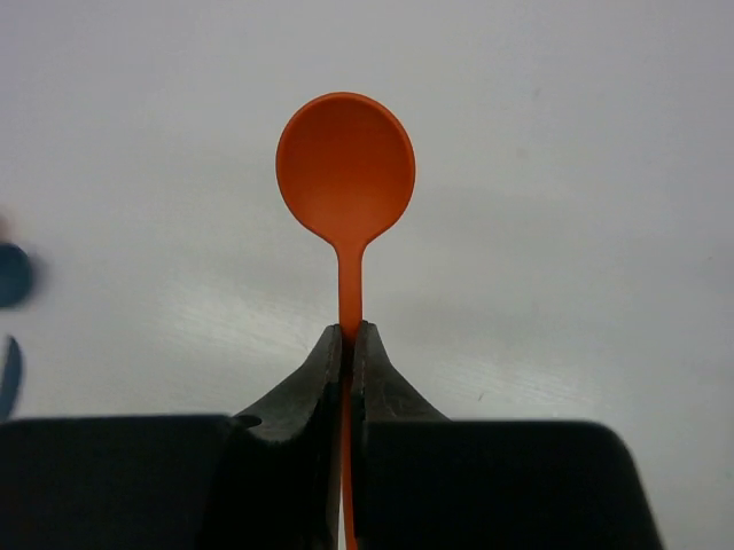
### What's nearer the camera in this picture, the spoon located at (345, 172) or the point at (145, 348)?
the spoon located at (345, 172)

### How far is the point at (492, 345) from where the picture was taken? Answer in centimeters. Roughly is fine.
27 cm

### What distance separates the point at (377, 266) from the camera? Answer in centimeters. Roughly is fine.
28 cm

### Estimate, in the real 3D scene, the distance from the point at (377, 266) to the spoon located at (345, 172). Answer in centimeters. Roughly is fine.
14 cm

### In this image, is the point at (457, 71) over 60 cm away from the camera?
no

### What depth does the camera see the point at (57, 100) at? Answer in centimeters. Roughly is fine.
31 cm

